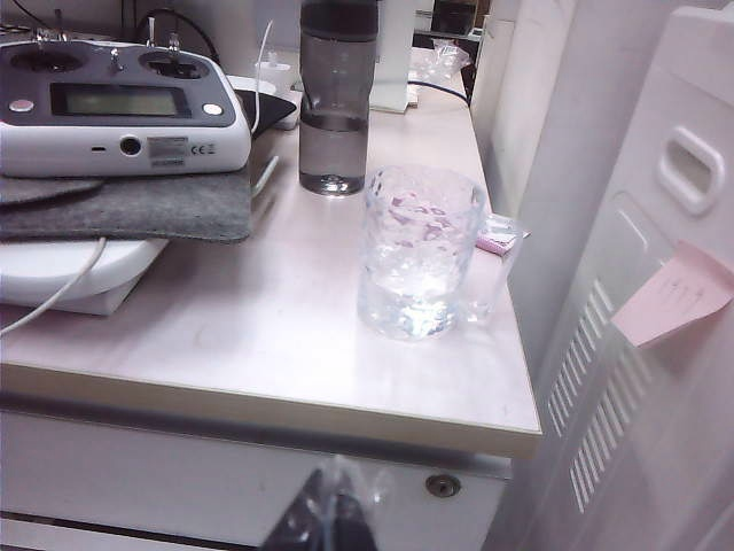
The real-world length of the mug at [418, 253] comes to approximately 118 mm.
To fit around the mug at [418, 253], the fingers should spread 69 mm.
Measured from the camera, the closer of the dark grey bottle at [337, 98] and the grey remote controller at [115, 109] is the grey remote controller.
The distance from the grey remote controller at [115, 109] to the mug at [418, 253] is 228 mm.
